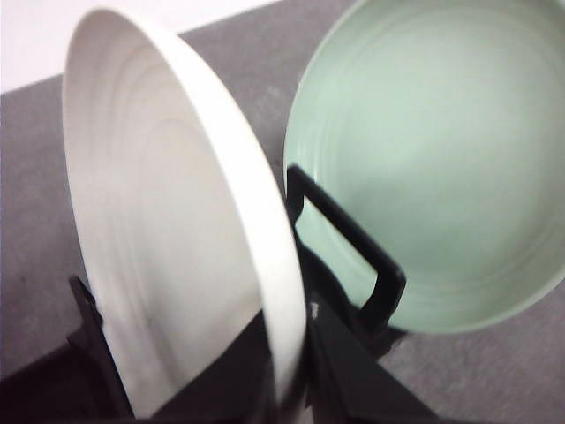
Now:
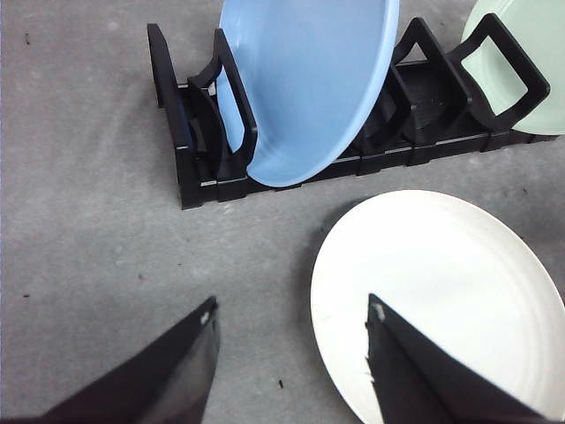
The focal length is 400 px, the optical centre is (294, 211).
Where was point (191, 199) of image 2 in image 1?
out of view
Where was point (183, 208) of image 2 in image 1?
out of view
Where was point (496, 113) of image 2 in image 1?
[362, 303]
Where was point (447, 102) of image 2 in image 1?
hidden
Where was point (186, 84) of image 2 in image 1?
out of view
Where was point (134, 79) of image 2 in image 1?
out of view
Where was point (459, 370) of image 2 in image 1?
on the gripper
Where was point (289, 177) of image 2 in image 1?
out of view
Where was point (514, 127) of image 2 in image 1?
[391, 325]
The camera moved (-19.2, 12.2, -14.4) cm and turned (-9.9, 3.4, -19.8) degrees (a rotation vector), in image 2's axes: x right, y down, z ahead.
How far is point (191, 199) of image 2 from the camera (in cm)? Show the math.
Same point in image 1: out of view, so can't triangulate
Depth by eye ≈ 32.0 cm
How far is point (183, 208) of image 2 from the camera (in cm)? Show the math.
Same point in image 1: out of view, so can't triangulate
Depth by eye ≈ 32.7 cm
